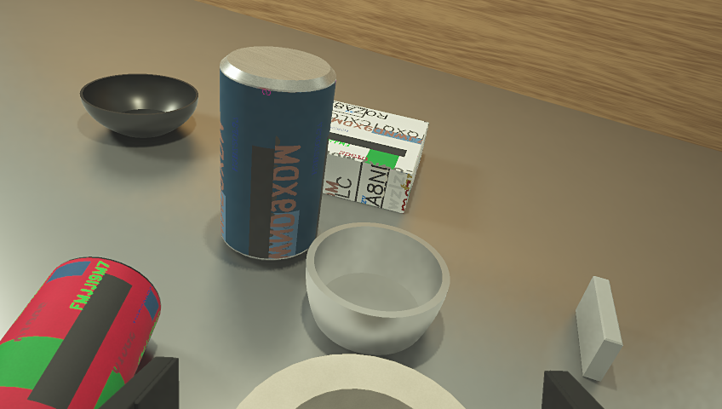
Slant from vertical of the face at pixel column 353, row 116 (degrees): 90°
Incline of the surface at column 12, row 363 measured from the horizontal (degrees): 12°
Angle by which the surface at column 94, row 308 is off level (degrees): 23°
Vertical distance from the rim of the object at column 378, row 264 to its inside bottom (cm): 3.3 centimetres
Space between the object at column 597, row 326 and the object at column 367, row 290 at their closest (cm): 8.5 centimetres
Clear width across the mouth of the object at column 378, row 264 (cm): 7.3 centimetres
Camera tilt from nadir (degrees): 58°
